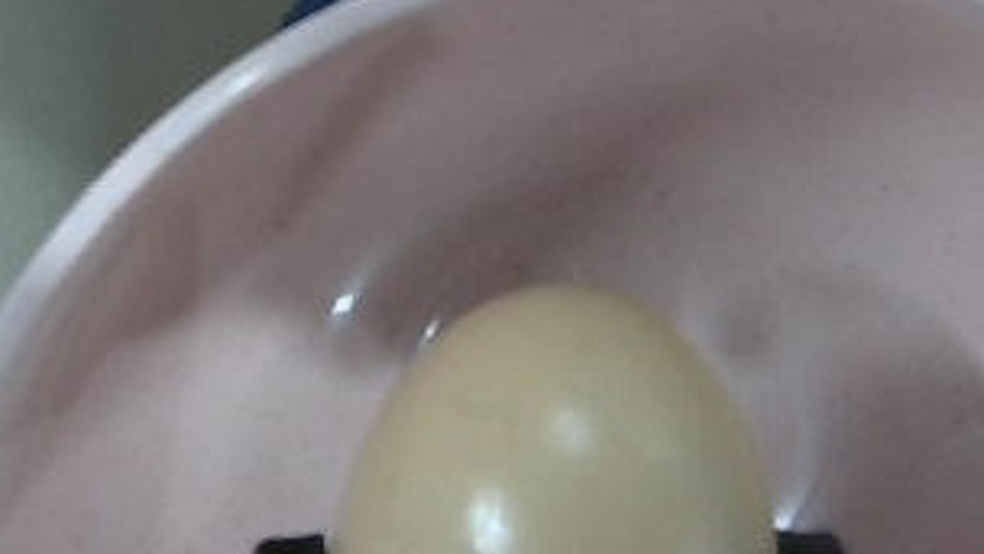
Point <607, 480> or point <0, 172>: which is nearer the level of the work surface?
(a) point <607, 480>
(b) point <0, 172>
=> b
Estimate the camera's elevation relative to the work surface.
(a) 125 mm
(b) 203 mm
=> b
